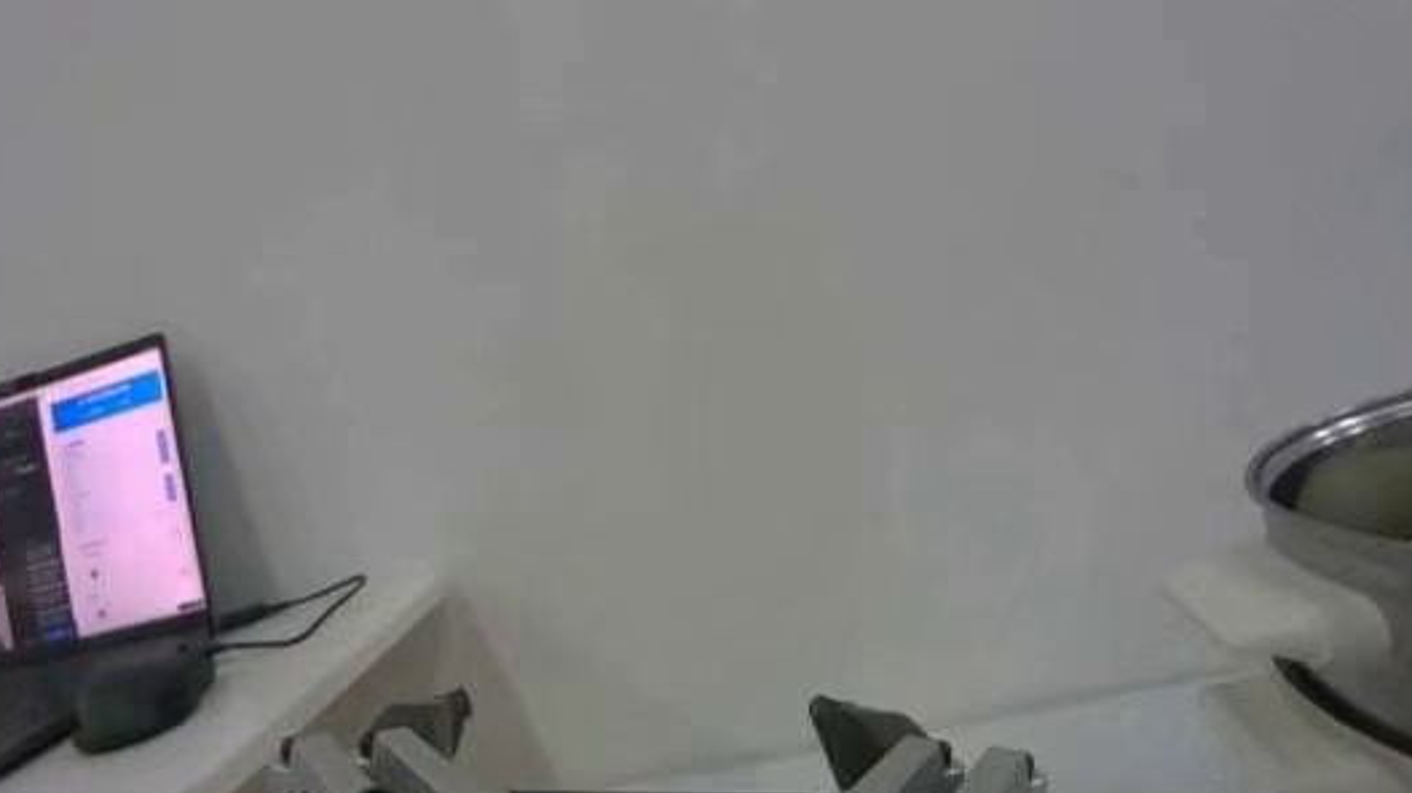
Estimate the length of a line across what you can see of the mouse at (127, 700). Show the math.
Real span ≈ 8.1 cm
Endpoints: (76, 717), (213, 672)
Span in pixels = sqrt((213 - 76)^2 + (717 - 672)^2) = 144 px
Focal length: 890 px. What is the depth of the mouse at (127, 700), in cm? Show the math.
Depth = focal length * real span / span in pixels = 890 * 8.1 / 144 = 50.1 cm
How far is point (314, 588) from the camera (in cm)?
74.5
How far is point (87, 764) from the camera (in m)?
0.47
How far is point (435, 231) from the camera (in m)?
0.67
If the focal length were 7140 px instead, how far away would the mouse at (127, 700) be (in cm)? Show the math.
Depth = focal length * real span / span in pixels = 7140 * 8.1 / 144 = 401.6 cm
